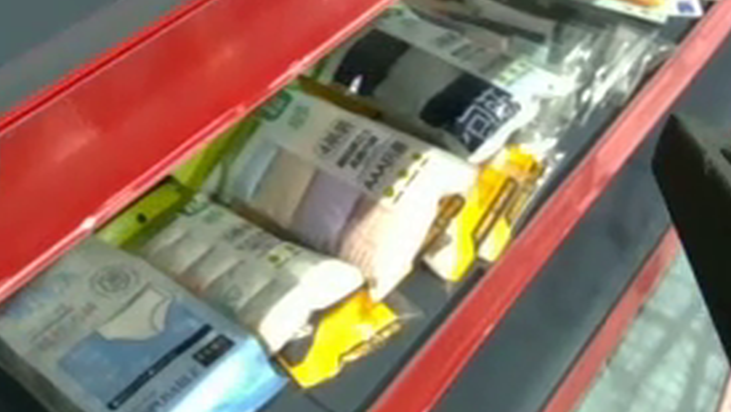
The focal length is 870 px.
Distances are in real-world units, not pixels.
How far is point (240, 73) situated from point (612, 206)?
115.2cm

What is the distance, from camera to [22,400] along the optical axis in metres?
0.630

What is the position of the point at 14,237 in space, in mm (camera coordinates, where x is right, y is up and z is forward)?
(-90, -8, 218)

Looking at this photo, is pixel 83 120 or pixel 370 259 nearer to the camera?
pixel 83 120

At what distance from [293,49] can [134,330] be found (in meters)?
0.394

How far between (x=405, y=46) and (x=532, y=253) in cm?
21.4

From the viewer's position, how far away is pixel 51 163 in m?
0.223

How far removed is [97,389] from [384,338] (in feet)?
0.733

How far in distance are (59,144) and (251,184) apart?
21.00 inches

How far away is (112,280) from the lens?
66.8cm

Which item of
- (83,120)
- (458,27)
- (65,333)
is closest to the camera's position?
(83,120)

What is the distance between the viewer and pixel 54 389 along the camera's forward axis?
595mm

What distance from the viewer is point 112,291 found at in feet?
2.156

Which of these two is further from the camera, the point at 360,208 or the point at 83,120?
the point at 360,208

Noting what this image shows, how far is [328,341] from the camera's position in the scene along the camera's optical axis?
0.675 m

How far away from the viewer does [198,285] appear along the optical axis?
67.0 centimetres

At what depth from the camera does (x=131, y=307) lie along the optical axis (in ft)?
2.113

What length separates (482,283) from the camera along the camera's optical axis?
0.739 meters

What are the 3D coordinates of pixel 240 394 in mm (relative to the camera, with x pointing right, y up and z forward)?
(-89, -133, 615)

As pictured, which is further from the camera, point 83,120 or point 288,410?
point 288,410

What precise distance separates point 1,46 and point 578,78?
27.94 inches

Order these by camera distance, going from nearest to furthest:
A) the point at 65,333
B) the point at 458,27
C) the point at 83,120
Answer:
the point at 83,120 → the point at 65,333 → the point at 458,27

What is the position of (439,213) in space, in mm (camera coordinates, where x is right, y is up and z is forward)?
(57, -7, 721)
